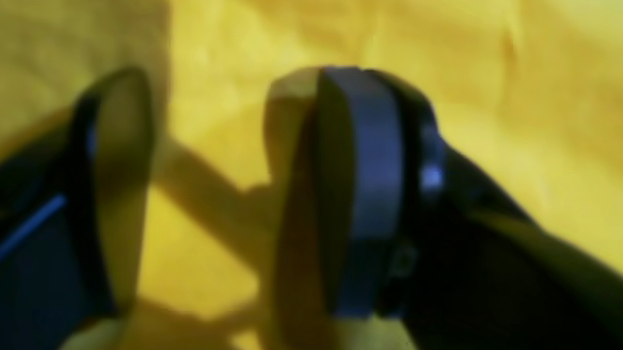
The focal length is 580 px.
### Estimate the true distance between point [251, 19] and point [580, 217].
7.6 cm

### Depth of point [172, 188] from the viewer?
10.9 cm

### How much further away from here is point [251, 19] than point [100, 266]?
2.5 cm

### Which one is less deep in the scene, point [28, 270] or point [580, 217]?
point [28, 270]

